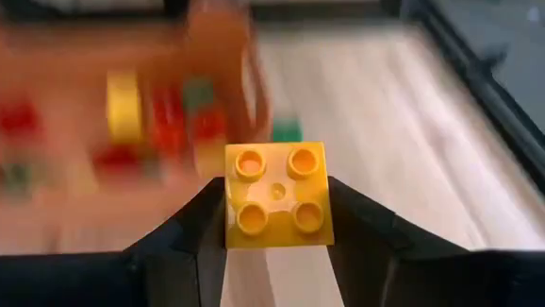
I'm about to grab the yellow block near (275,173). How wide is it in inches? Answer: 1.2 in
